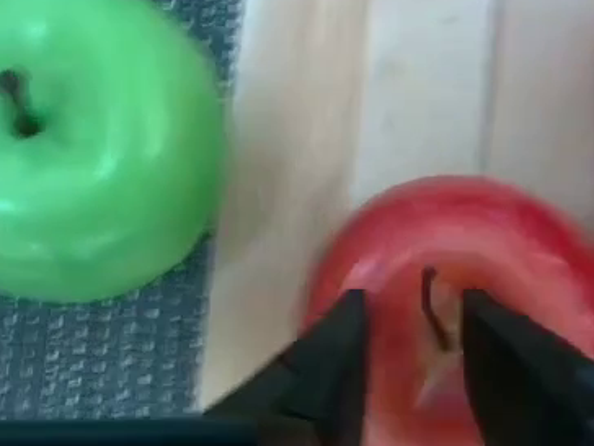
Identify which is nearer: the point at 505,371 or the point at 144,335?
the point at 505,371

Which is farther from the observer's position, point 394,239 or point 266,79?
point 266,79

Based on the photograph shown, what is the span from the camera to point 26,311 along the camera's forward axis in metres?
0.176

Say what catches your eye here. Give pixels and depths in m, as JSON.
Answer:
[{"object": "stem", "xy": [426, 301], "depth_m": 0.106}, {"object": "green apple", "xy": [30, 129], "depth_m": 0.114}]

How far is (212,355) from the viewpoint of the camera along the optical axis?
175mm

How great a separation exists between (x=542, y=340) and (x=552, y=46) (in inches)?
5.51

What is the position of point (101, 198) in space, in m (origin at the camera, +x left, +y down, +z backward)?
(0.040, -0.005, -0.115)

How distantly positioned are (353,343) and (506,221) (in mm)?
50

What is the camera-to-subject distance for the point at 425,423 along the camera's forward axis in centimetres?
10.5

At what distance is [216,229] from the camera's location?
176 millimetres

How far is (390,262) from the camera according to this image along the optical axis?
0.108 m

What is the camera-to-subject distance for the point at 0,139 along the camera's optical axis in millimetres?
113

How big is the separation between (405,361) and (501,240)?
0.032 metres

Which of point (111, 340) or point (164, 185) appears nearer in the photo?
point (164, 185)

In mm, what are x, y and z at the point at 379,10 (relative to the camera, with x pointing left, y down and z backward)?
(-28, -73, -178)

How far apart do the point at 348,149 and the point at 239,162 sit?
3.6cm

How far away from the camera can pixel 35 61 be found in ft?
0.372

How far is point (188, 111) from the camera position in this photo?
4.72 inches
